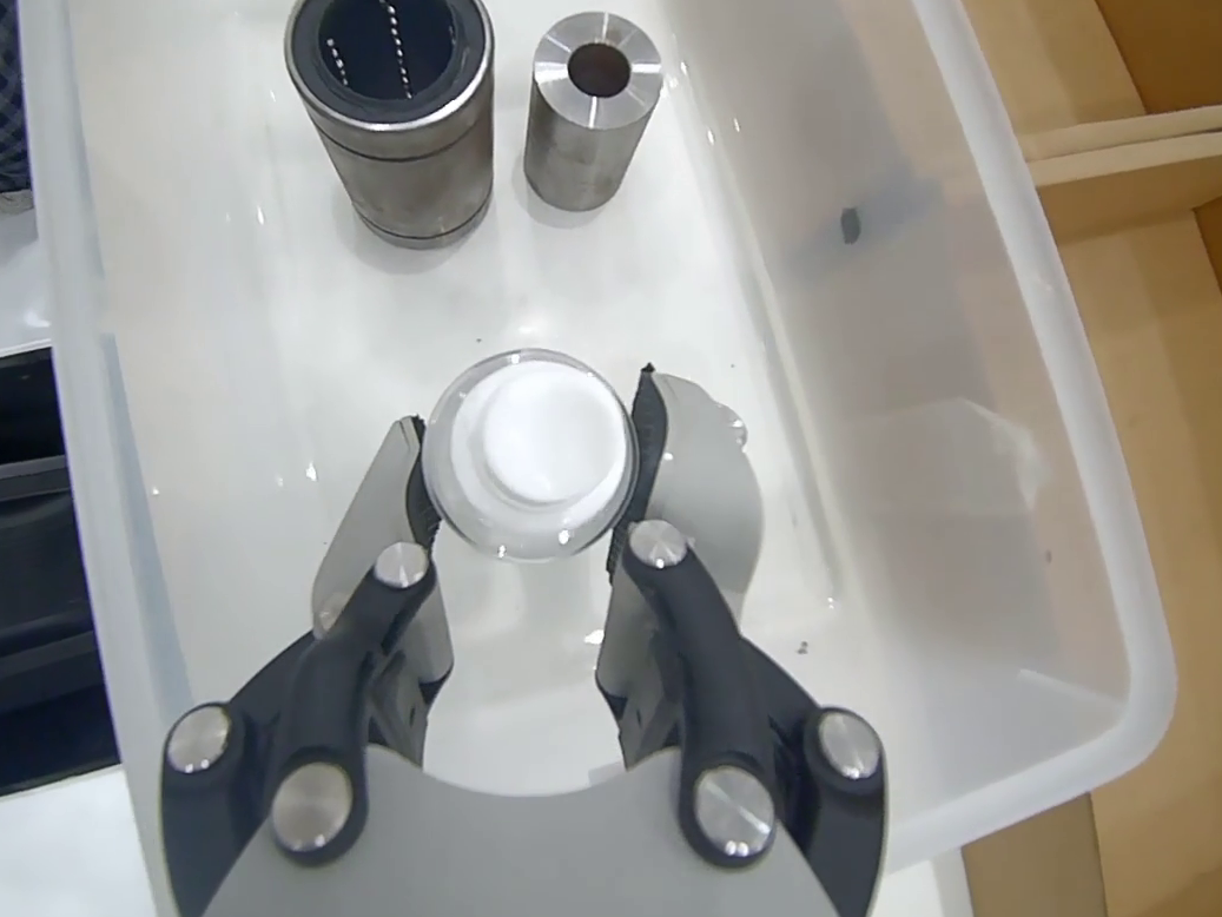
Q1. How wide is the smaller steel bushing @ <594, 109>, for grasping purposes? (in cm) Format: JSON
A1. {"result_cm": 3.6}

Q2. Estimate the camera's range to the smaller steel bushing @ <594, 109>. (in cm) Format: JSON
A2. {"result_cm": 16.0}

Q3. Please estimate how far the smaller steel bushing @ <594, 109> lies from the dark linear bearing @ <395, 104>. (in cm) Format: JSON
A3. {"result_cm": 5.7}

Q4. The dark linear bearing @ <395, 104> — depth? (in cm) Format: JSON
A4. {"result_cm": 13.7}

